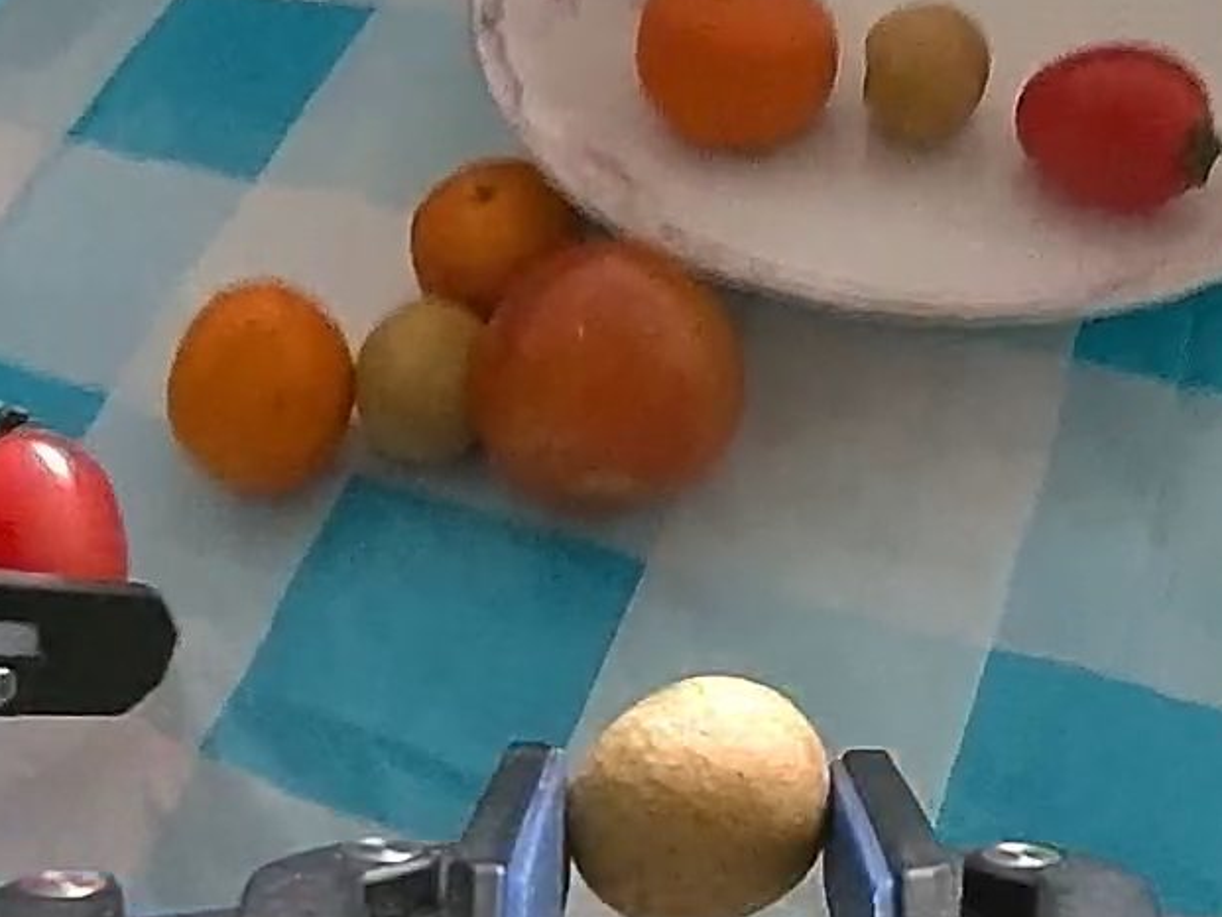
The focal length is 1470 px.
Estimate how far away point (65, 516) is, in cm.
18.0
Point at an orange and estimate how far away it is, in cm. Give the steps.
Location: (260, 378)
Edge pixels: (217, 481), (308, 298)
Span in the image = √((308 - 217)² + (481 - 298)²) = 204 px
Physical span ≈ 3.4 cm
Distance from the camera = focal length × physical span / span in the image = 1470 × 3.4 / 204 = 24.5 cm
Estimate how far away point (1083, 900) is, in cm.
9.1
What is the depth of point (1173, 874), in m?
0.196
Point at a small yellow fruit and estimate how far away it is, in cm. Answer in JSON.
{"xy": [707, 786], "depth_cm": 13.4}
